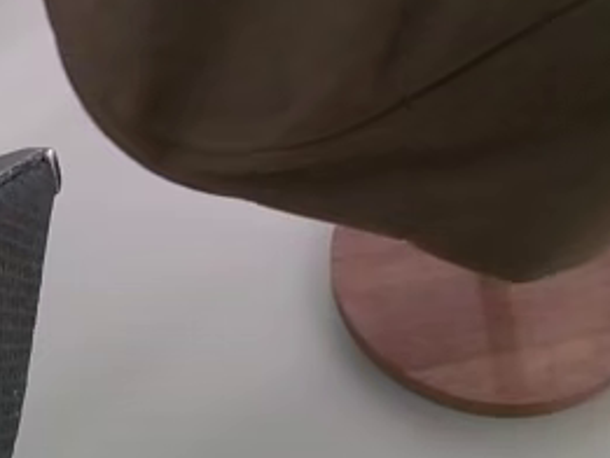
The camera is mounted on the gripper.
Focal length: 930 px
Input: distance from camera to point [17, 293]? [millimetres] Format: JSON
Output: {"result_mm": 90}
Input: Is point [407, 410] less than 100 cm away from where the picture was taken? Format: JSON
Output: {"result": true}
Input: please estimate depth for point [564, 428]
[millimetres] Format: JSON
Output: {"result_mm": 385}
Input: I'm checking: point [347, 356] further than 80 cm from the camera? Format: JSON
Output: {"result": false}
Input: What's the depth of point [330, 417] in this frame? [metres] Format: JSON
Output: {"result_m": 0.388}
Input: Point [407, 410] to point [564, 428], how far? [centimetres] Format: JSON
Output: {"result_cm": 6.2}
